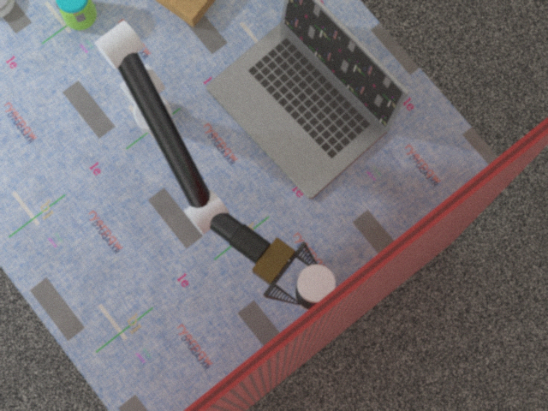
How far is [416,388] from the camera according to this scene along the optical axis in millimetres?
2794

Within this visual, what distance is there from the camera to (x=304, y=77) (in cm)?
211.7

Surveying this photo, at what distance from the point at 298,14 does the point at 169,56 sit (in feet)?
0.981

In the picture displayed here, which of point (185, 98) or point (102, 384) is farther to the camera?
point (185, 98)

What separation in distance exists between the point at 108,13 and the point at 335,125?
0.554 meters

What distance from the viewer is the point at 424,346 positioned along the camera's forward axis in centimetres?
281.9

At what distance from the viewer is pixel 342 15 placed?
2.161 m

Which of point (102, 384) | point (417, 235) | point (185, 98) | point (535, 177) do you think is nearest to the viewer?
point (417, 235)

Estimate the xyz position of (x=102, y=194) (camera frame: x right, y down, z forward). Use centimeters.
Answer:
(-35.9, -2.2, 207.4)

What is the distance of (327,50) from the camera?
2.050 meters

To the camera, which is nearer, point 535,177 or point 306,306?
point 306,306

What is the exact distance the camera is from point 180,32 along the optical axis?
2152 mm

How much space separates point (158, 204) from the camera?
2.070 meters

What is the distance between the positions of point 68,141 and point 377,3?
1300 mm

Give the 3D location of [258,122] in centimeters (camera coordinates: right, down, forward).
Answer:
(-3.3, -17.6, 209.6)

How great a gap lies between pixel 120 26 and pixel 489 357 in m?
1.556

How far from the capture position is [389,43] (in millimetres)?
2147
